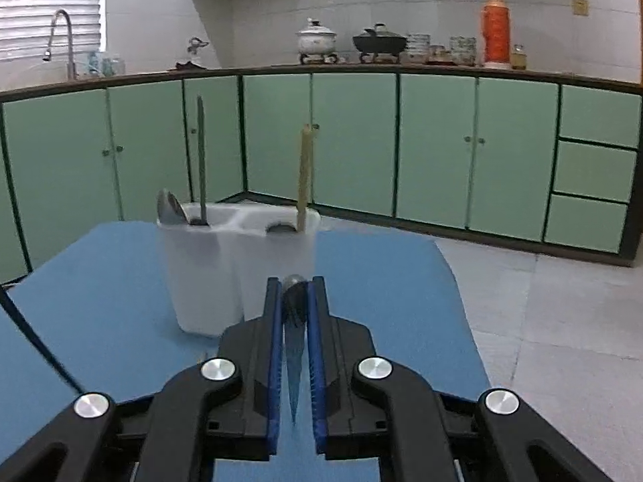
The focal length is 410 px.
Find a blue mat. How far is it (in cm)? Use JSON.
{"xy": [93, 331], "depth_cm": 38.6}
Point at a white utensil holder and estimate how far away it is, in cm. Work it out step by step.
Location: (227, 264)
Edges: (165, 265), (315, 274)
Apparent size = √((315 − 165)² + (274 − 265)²) = 150 px
True size ≈ 14.1 cm
Depth = focal length × true size / apparent size = 410 × 14.1 / 150 = 38.5 cm
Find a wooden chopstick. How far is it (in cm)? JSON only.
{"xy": [304, 173], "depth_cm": 30.5}
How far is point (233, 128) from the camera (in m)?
2.294
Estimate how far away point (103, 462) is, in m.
0.052
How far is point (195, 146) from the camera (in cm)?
206.5
